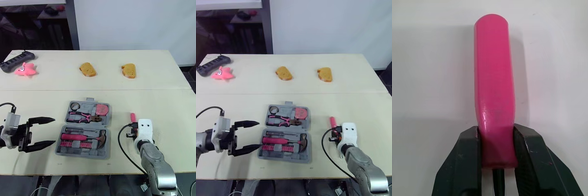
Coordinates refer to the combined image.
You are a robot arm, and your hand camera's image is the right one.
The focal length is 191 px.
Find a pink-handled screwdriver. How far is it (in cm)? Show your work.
Position in the image: (492, 72)
Opposite edges: (478, 124), (513, 122)
Apparent span = √((513 - 478)² + (124 - 122)²) = 35 px
Actual span ≈ 1.7 cm
Distance from the camera = focal length · actual span / apparent span = 191 · 1.7 / 35 = 9.3 cm
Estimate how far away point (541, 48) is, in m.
0.119
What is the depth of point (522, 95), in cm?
10.9
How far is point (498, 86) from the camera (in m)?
0.093
